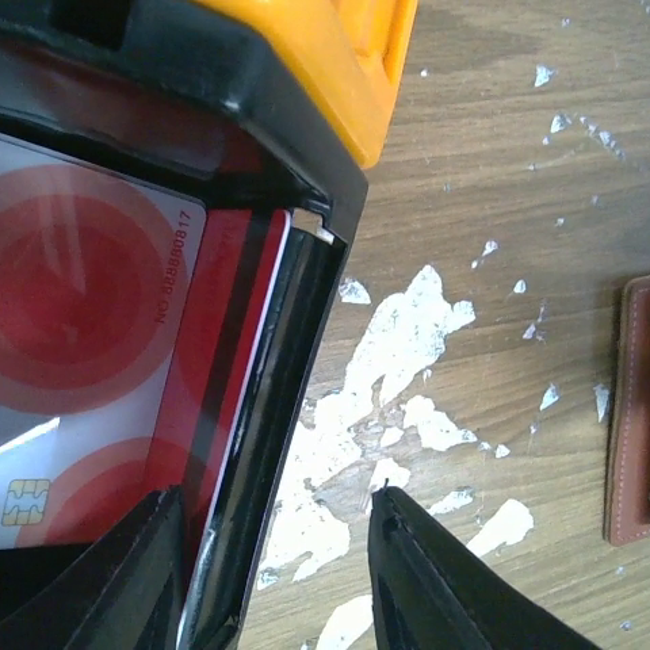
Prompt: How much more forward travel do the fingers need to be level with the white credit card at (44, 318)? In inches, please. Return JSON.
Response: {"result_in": 0.9}

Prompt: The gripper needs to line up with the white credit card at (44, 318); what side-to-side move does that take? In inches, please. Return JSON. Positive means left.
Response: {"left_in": 1.8}

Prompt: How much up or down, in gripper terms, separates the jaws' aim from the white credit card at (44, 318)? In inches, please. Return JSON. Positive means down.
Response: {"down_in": -1.2}

